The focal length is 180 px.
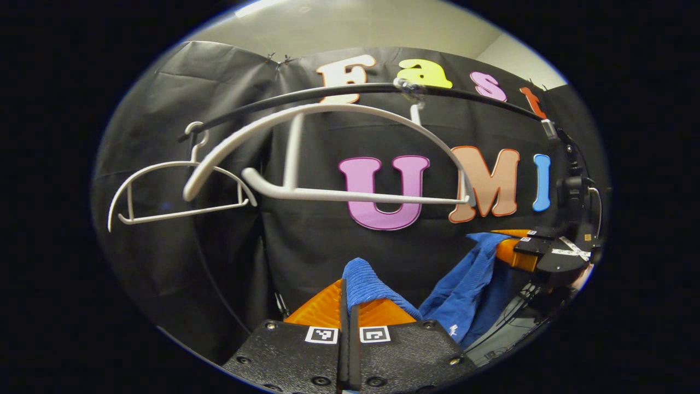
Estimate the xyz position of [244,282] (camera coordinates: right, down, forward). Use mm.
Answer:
(-393, 352, 497)

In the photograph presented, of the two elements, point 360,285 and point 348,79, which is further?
point 348,79

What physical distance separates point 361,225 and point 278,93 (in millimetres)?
808

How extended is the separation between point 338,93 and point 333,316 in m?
0.257

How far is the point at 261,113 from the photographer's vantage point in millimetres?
596

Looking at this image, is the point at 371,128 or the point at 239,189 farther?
the point at 371,128

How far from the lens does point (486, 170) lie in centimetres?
47.6

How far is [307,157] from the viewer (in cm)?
64.8

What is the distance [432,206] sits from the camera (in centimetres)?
55.6

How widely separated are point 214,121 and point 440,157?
0.628m

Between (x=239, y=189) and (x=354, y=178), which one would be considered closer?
(x=239, y=189)

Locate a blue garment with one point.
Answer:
(465, 290)

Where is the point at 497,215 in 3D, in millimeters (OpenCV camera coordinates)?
(565, 69, 487)

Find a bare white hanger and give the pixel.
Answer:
[328, 159]

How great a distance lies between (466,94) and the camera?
0.555 ft

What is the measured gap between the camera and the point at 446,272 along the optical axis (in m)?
0.531

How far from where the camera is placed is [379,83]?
17.8cm

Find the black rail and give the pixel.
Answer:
(349, 90)

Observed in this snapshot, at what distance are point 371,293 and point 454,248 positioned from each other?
581mm

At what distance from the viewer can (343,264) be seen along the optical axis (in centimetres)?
60.1
